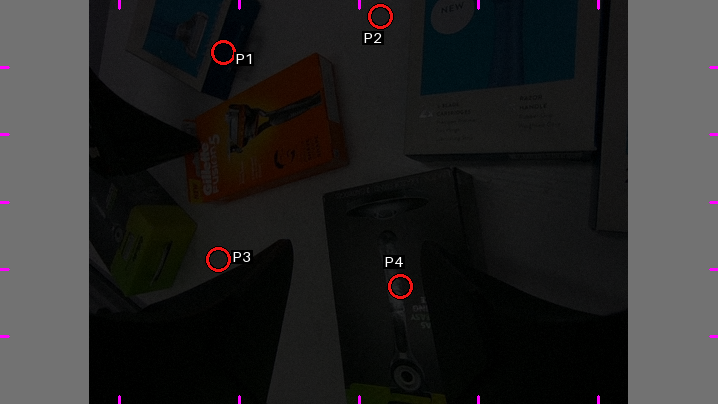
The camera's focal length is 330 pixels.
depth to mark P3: 377 mm
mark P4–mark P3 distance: 253 mm
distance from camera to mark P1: 353 mm
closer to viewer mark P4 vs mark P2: mark P4
